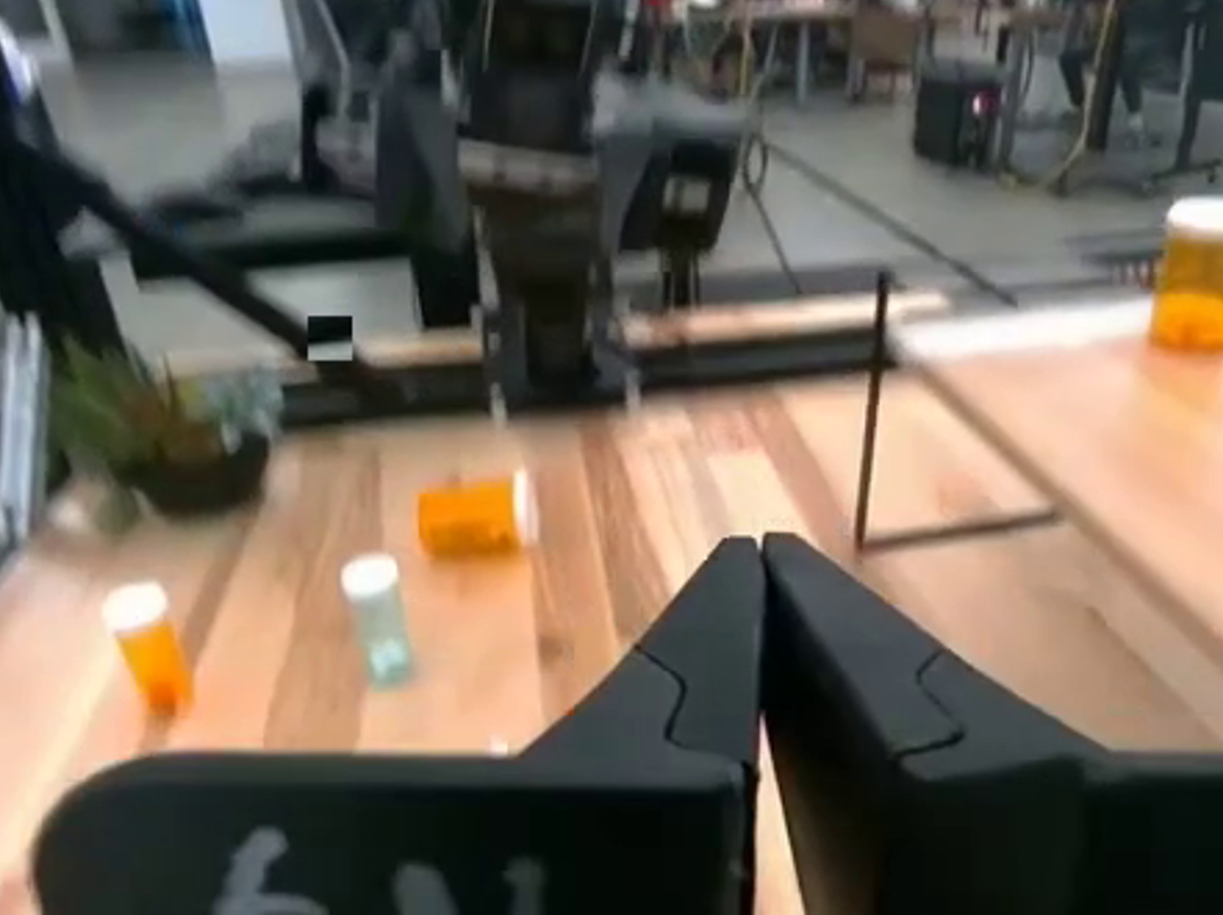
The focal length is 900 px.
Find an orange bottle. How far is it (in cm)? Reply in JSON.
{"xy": [481, 514], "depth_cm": 56.4}
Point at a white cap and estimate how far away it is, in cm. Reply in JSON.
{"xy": [137, 605], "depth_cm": 43.1}
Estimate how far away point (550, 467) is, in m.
0.647
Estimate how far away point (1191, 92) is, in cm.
429.1
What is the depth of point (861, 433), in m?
0.682
